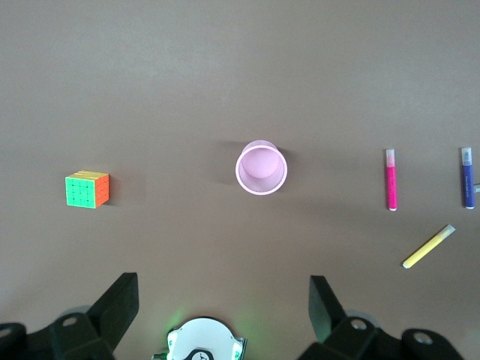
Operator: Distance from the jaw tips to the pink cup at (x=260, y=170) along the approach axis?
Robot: ~44.2 centimetres
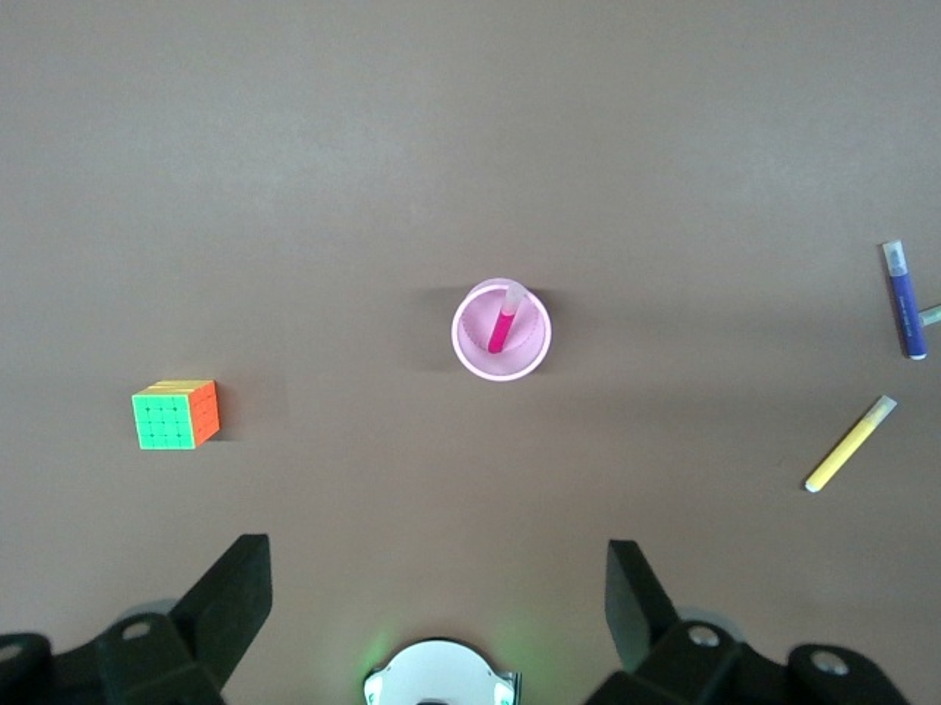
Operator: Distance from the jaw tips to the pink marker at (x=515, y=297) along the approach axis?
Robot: ~34.7 centimetres
